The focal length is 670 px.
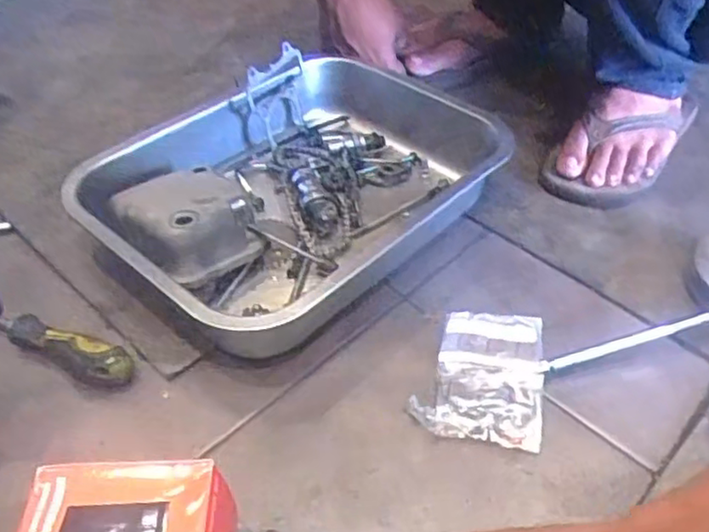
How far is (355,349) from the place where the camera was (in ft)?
1.76

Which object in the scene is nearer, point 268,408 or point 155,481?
point 155,481

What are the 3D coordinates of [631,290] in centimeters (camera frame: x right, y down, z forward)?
(24.0, 2.1, 58.0)

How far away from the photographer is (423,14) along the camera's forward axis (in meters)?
0.92

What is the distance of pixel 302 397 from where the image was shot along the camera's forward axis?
50.0 cm

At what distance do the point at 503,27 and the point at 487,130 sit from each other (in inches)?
9.71

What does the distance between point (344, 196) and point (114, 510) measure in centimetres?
42.4

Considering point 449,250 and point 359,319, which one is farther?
point 449,250

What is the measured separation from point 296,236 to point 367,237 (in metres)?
0.07

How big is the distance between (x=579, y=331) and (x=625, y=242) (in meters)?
0.13

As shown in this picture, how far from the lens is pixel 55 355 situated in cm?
52.3

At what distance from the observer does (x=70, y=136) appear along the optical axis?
2.578 feet

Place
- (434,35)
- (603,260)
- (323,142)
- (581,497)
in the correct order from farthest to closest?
(434,35) → (323,142) → (603,260) → (581,497)

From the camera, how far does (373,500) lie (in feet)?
1.45

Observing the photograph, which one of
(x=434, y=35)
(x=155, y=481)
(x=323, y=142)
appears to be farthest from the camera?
(x=434, y=35)

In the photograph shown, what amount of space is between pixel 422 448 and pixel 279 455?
0.10 metres

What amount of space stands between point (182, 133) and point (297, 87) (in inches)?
6.25

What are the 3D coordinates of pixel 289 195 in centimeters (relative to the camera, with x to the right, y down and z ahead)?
(-6.2, -6.6, 63.4)

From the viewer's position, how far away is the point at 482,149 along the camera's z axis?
70.3 cm

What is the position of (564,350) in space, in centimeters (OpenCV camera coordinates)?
(16.2, 6.6, 51.8)

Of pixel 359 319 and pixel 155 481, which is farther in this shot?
pixel 359 319

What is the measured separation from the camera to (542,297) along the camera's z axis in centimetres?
57.7

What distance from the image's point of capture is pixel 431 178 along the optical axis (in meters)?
0.68
